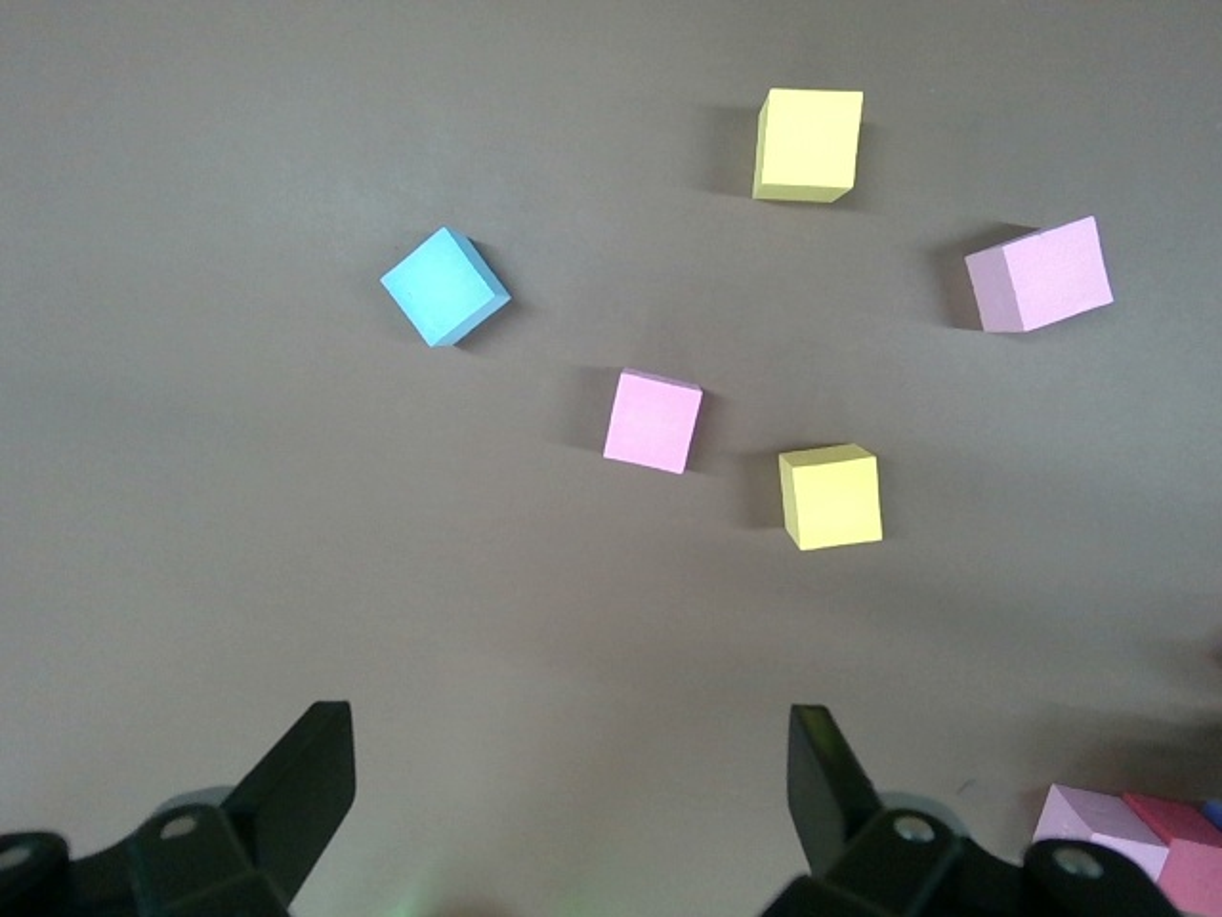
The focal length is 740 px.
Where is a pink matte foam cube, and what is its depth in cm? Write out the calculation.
Pixel: (1041, 277)
Opposite edges: (1027, 235), (1053, 321)
Size in the image = √((1053 - 1027)² + (321 - 235)²) = 90 px
Actual size ≈ 6.0 cm
Depth = focal length · actual size / size in the image = 740 · 6.0 / 90 = 49.3 cm
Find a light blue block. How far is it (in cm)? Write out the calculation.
Pixel: (443, 285)
Opposite edges: (407, 316), (481, 260)
Size in the image = √((481 - 407)² + (316 - 260)²) = 93 px
Actual size ≈ 6.7 cm
Depth = focal length · actual size / size in the image = 740 · 6.7 / 93 = 53.3 cm
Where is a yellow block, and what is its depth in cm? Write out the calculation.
Pixel: (808, 125)
Opposite edges: (759, 141), (856, 149)
Size in the image = √((856 - 759)² + (149 - 141)²) = 97 px
Actual size ≈ 6.4 cm
Depth = focal length · actual size / size in the image = 740 · 6.4 / 97 = 48.8 cm
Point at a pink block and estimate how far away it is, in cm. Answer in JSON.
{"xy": [1100, 820], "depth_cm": 59.3}
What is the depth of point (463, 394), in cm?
59.7
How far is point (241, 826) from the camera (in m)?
0.112
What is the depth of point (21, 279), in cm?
59.9
